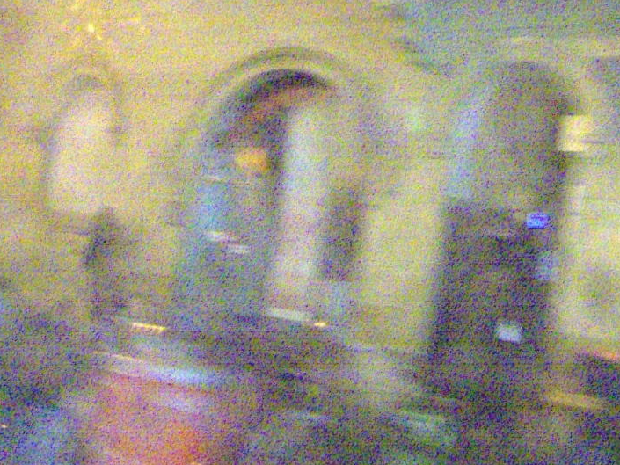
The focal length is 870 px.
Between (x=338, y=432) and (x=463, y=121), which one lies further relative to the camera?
(x=463, y=121)

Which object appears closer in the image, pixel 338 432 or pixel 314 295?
pixel 338 432

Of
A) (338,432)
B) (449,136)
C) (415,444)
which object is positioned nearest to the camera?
(415,444)

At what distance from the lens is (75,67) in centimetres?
1241

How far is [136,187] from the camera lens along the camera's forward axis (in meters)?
11.4

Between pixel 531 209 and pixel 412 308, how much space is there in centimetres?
264

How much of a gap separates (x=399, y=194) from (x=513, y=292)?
8.09 ft

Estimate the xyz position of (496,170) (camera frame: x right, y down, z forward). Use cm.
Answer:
(213, -68, 986)

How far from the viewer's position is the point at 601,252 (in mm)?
7828

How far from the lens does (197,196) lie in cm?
1106

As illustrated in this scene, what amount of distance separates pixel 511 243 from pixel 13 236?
279 inches

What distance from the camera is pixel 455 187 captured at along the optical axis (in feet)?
30.0

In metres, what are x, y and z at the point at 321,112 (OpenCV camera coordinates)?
(0.14, -1.35, 10.39)

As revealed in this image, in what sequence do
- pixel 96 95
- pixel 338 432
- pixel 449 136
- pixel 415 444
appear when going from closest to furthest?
pixel 415 444 < pixel 338 432 < pixel 449 136 < pixel 96 95

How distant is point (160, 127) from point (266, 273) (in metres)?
2.52

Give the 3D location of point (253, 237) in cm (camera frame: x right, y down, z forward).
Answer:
(-77, 8, 1215)

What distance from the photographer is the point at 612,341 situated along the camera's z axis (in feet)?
25.1

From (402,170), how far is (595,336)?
2654mm

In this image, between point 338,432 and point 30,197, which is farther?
point 30,197

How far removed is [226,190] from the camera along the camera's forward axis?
38.4 ft

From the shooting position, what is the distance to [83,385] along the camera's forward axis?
4643 mm

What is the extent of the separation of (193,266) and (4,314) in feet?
13.4

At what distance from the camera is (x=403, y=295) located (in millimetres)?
8957
